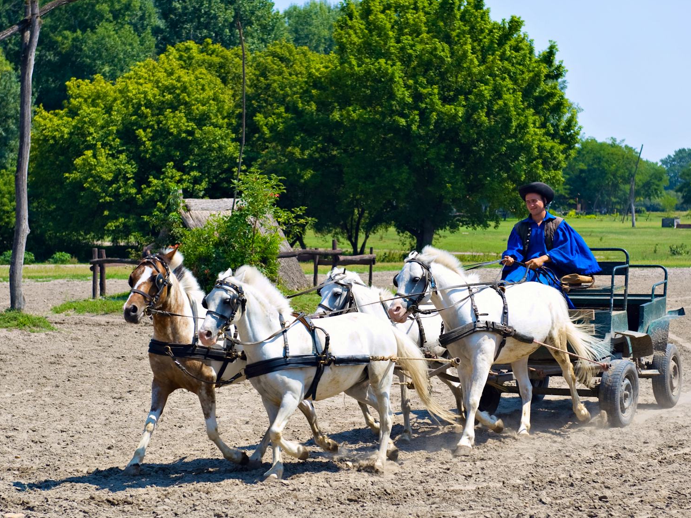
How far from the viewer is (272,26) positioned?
222ft

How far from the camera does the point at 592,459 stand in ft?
26.3

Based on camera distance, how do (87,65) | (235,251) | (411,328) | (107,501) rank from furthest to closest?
(87,65) → (235,251) → (411,328) → (107,501)

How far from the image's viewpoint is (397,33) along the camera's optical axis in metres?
34.5

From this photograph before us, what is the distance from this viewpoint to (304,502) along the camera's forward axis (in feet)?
22.2

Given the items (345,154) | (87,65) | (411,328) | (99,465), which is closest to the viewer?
(99,465)

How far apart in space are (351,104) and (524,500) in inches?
1138

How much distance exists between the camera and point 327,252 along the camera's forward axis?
20667mm

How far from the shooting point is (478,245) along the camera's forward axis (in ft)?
152

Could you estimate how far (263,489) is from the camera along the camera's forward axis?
23.3 feet

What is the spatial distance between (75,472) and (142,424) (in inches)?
85.1

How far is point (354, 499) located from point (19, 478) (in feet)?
10.4

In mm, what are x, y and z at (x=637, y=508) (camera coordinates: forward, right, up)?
(6556, 2222, -1903)

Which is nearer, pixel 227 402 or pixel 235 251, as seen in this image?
pixel 227 402

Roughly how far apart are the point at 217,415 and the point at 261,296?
343 centimetres

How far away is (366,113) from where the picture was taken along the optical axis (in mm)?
32694

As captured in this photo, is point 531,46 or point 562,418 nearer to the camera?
point 562,418

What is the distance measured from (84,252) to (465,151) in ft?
68.8

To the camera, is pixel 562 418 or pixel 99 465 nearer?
pixel 99 465

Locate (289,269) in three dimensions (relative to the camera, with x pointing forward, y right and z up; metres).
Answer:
(21.46, -1.40, -0.26)

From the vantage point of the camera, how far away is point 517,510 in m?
6.55

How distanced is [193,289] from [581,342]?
4.34 meters

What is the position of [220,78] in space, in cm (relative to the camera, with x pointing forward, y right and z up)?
(4312, -633, 917)
